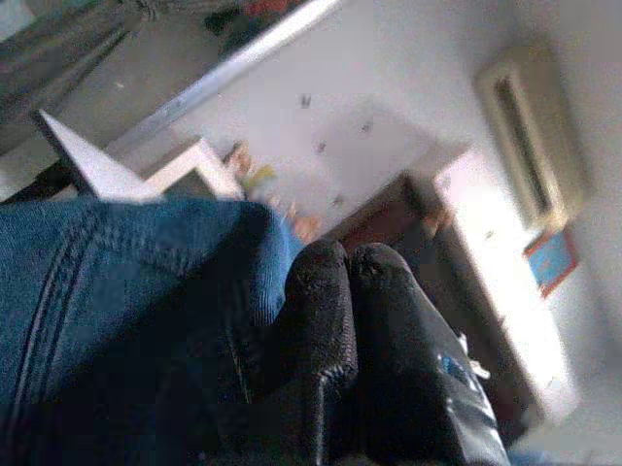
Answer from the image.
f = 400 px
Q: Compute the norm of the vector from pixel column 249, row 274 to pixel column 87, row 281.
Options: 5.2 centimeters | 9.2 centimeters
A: 5.2 centimeters
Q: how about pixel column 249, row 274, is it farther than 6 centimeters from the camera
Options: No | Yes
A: Yes
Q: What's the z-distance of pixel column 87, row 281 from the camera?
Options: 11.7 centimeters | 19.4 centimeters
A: 11.7 centimeters
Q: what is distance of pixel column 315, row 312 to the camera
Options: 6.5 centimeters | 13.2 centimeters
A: 6.5 centimeters
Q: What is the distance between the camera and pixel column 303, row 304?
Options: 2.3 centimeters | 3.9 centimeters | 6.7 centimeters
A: 6.7 centimeters
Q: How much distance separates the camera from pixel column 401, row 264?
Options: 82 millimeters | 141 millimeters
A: 82 millimeters
